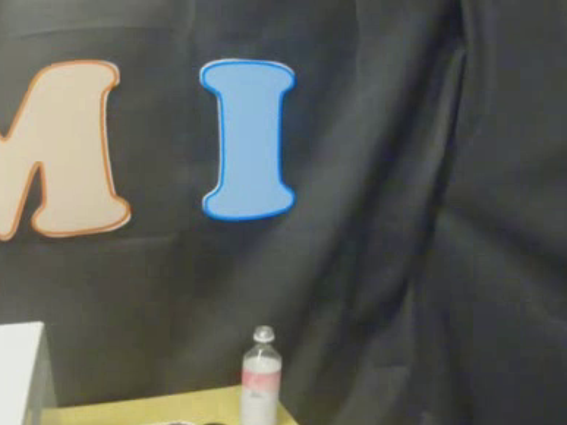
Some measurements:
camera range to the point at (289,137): 802 millimeters
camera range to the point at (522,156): 773 millimeters
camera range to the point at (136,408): 709 millimeters
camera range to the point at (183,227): 748 millimeters
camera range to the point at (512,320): 763 millimeters
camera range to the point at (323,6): 802 millimeters
